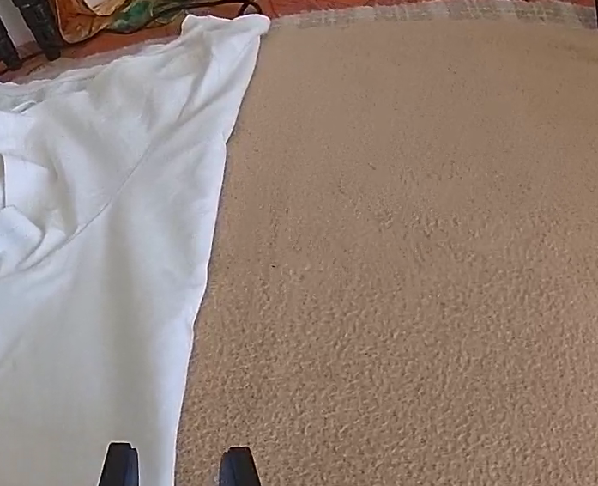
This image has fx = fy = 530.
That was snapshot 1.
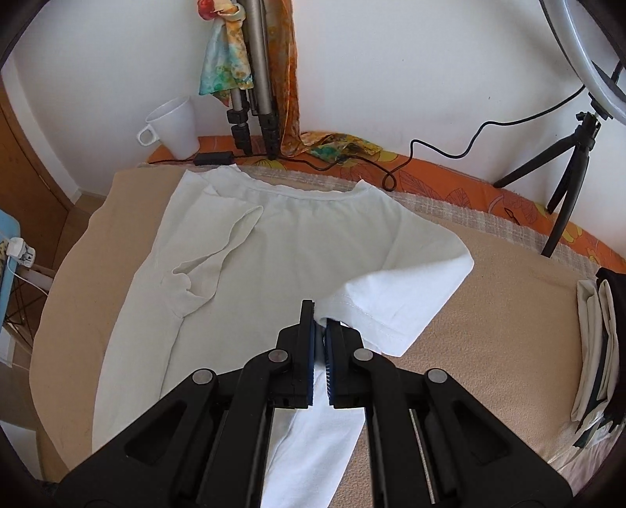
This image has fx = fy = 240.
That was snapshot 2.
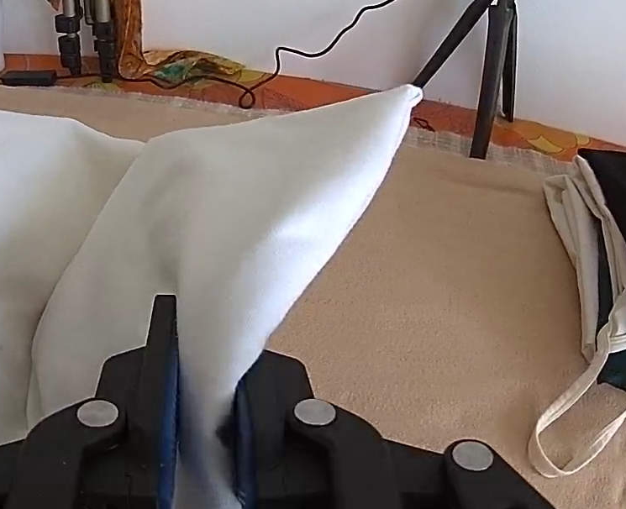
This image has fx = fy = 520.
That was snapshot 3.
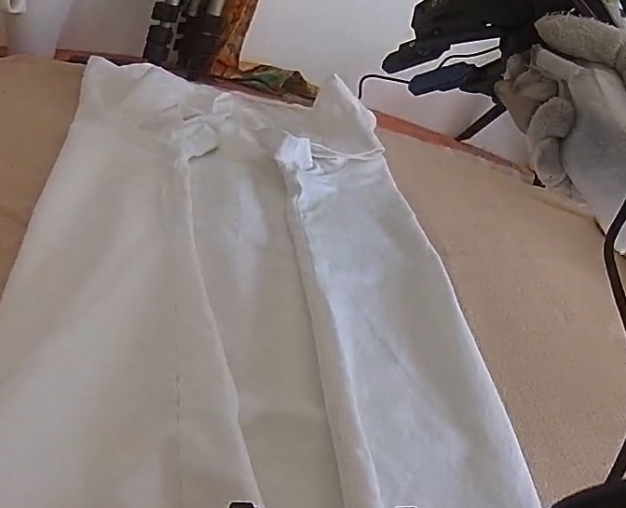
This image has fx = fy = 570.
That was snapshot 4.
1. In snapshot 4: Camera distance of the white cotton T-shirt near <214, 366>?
228 mm
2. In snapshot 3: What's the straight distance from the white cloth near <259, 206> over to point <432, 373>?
234 mm
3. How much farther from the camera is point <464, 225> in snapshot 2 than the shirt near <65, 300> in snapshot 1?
44 mm
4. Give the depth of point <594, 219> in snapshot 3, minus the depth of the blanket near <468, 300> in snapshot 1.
206 mm
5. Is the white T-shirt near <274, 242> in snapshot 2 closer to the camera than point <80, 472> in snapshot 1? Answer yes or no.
no
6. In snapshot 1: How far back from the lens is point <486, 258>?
183 mm
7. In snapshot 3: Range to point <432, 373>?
321 mm
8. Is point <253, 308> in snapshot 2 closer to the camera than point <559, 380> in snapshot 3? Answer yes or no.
yes
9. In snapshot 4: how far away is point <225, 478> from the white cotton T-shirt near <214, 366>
60 mm
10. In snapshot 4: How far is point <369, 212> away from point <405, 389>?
172 mm
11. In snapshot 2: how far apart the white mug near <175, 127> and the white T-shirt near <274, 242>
265 mm
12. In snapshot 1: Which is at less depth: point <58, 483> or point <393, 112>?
point <58, 483>
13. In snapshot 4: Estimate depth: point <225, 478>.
177 mm
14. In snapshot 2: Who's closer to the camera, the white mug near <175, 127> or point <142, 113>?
the white mug near <175, 127>
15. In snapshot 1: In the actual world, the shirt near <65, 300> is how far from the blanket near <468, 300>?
149 mm
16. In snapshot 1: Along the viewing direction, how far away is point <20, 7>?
340 mm
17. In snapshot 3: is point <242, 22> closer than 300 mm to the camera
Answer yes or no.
no
